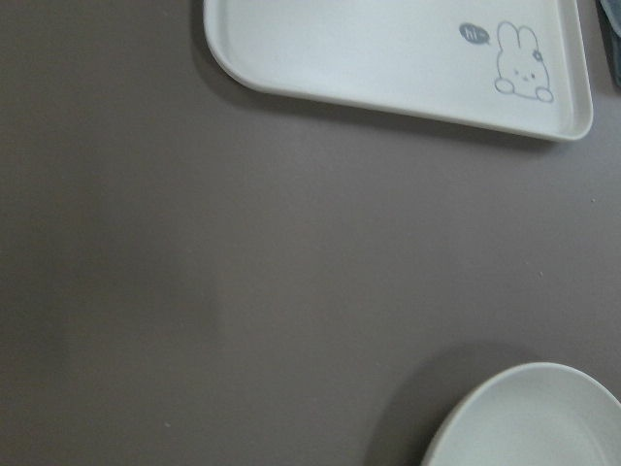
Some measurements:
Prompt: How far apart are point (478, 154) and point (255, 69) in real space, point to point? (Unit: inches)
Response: Around 6.6 inches.

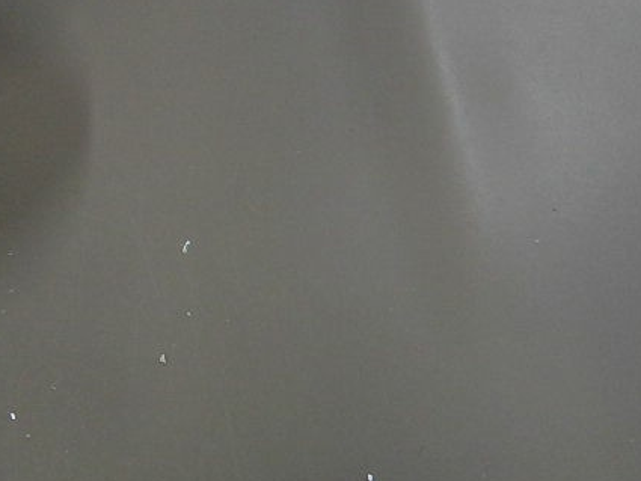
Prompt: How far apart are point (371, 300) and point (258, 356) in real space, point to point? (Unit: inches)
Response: Around 2.5 inches.

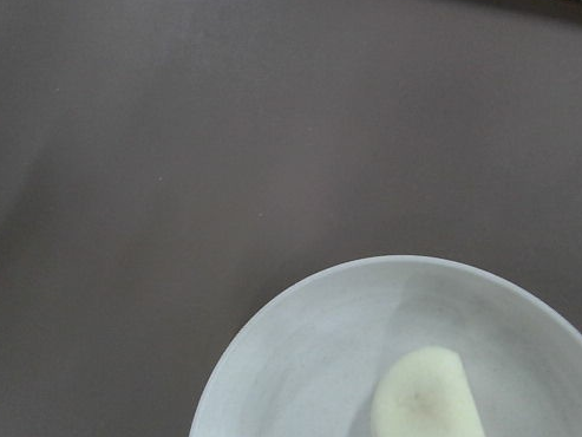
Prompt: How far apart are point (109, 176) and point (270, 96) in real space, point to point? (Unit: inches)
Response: Around 4.9 inches.

